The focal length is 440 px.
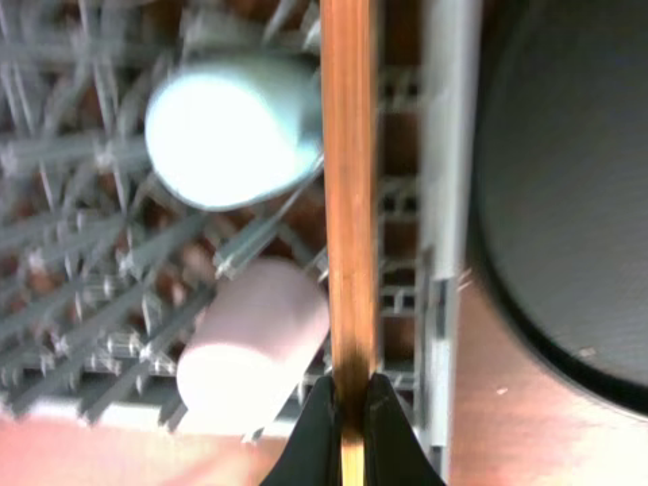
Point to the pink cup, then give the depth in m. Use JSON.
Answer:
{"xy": [255, 344], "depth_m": 0.219}

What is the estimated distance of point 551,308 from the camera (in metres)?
0.284

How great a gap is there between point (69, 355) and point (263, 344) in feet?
0.694

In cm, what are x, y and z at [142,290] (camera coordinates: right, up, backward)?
(-13.1, -3.5, -32.7)

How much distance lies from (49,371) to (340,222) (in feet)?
1.157

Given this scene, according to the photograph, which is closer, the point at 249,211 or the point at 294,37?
the point at 294,37

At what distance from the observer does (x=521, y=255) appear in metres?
0.277

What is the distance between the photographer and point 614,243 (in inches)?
10.30

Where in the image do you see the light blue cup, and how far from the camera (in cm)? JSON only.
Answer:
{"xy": [228, 128], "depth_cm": 17.7}

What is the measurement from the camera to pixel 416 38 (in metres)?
0.241

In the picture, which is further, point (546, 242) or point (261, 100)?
point (546, 242)

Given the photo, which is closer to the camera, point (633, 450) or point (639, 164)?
point (639, 164)

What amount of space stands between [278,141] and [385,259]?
0.438 feet

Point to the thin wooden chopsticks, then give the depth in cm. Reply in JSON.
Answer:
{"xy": [346, 204], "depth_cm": 8.4}

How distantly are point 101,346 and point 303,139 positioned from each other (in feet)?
0.861

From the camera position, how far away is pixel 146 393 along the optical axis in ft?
1.166

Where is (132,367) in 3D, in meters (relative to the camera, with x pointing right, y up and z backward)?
(-0.136, -0.089, -0.323)

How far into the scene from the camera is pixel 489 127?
25.4cm

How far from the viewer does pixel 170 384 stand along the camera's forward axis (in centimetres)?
36.1

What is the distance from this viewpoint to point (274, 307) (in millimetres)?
247
